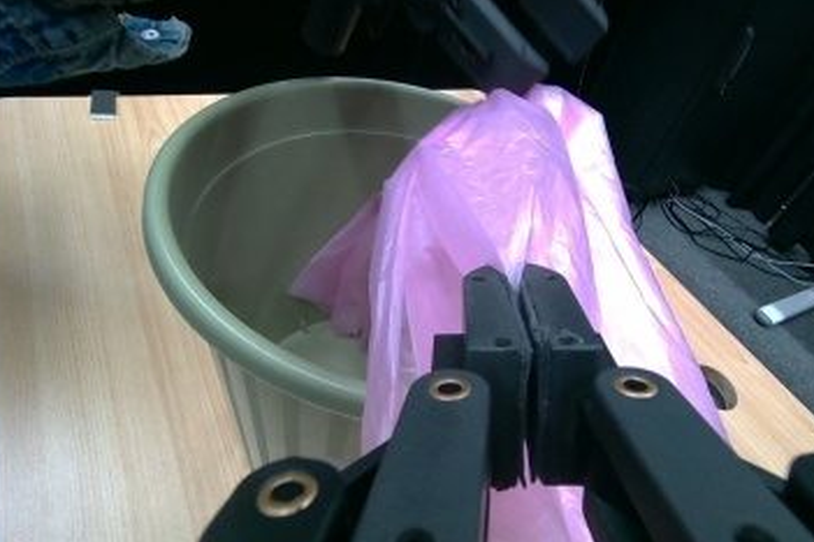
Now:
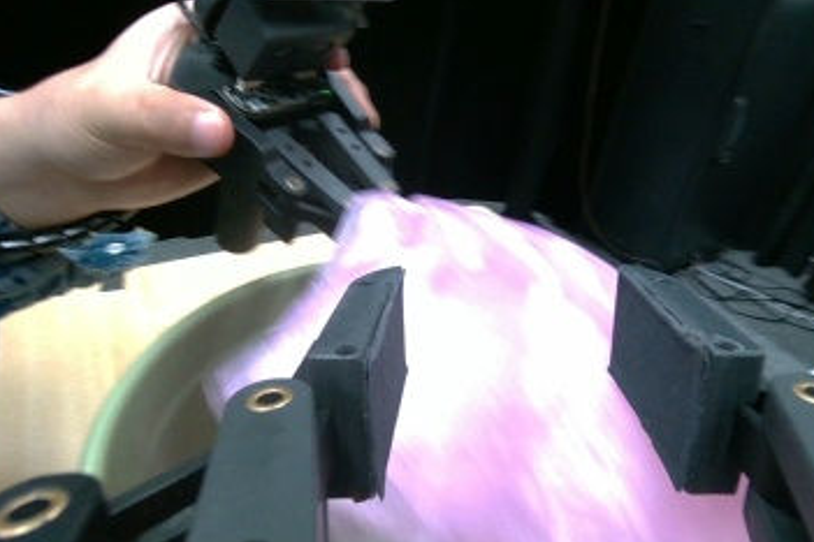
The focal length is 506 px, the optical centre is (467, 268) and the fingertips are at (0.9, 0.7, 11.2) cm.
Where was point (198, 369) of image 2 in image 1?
[225, 160]
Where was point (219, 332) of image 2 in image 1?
[249, 126]
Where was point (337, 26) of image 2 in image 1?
out of view
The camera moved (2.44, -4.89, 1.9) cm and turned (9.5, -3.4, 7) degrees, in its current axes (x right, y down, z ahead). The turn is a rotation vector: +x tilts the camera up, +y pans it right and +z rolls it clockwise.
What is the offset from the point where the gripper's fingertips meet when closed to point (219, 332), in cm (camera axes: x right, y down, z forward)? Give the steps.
Match in image 1: (249, 126)
Lens distortion: small
Corrected for the turn = (249, 126) rotated by (-9.5, 3.4, -7) degrees = (279, 239)
Disparity in y = 239 - 332 = -93 px
Pixels from centre = 239 - 268 = -29 px
Depth = (focal length * move down - pixels from centre * move ahead) / disparity = (506 * (-4.89) - (-29) * 1.9) / (-93) = (-2474.34 - (-55.1)) / (-93) = -2419.24 / (-93) = 26.0 cm
Right of the camera = (x - centre x) * depth / focal length = (219 - 467) * 26.0 / 506 = -12.7 cm
Down from the camera = (y - centre y) * depth / focal length = (332 - 268) * 26.0 / 506 = 3.3 cm
From the fingertips = (right, down, depth) - fingertips = (-12.7, 3.3, 26.0) - (0.9, 0.7, 11.2) = (-13.6, 2.6, 14.8) cm
Between the fingers? no
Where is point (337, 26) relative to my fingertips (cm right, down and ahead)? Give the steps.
Match in image 1: out of view, so can't triangulate
Depth: about 20.6 cm
Right of the camera = (x - centre x) * depth / focal length = (337 - 467) * 20.6 / 506 = -5.3 cm
Down from the camera = (y - centre y) * depth / focal length = (26 - 268) * 20.6 / 506 = -9.9 cm
From the fingertips = (right, down, depth) - fingertips = (-5.3, -9.9, 20.6) - (0.9, 0.7, 11.2) = (-6.2, -10.6, 9.4) cm
Between the fingers? no
